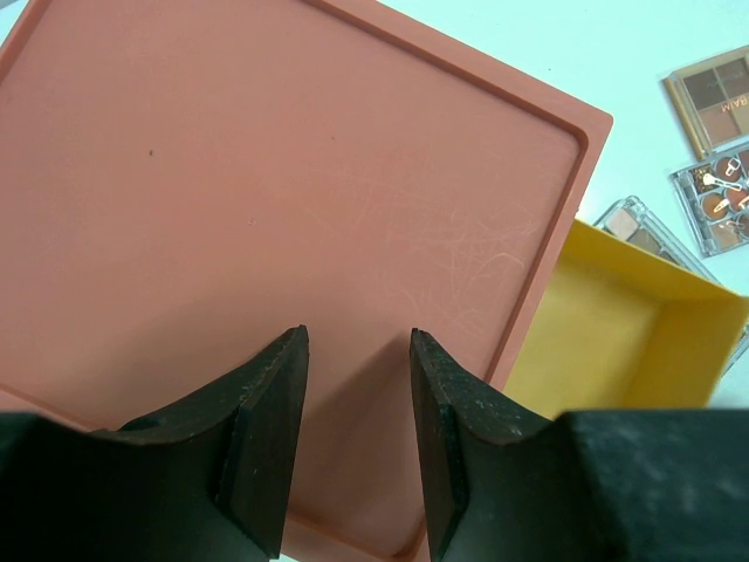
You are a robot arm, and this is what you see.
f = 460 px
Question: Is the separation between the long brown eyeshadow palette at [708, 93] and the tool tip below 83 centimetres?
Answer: yep

